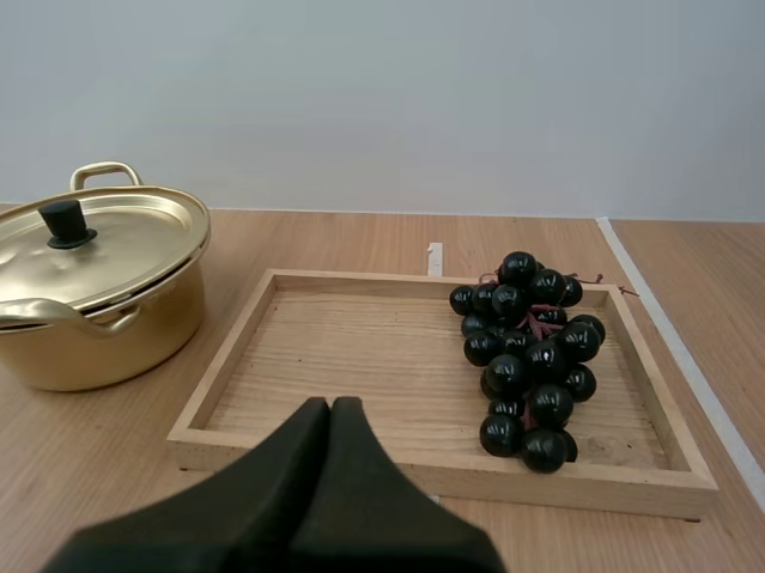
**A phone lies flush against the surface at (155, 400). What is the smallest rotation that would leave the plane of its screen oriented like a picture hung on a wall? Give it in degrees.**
approximately 90 deg

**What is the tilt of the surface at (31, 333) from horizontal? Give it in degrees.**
approximately 65 deg

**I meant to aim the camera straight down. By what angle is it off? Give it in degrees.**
approximately 55 deg

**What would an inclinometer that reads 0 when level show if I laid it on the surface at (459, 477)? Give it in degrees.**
approximately 85 deg

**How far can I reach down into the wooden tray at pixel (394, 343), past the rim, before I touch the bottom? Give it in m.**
approximately 0.016 m

